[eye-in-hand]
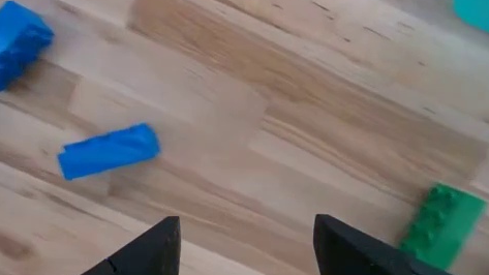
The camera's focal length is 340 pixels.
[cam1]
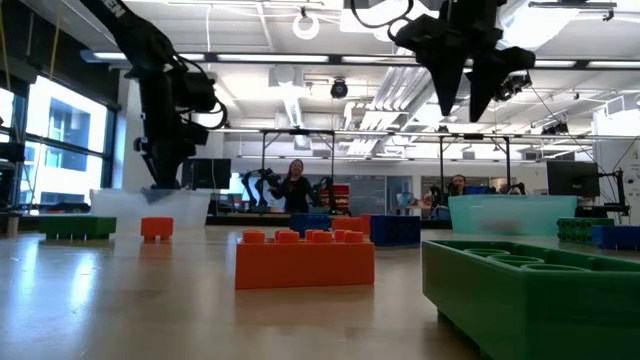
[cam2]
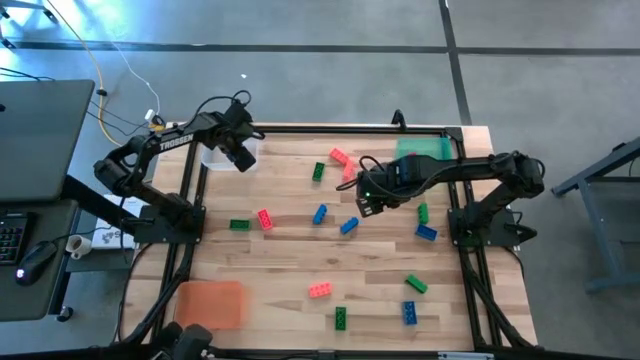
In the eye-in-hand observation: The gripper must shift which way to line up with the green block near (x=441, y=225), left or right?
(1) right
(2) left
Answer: (1) right
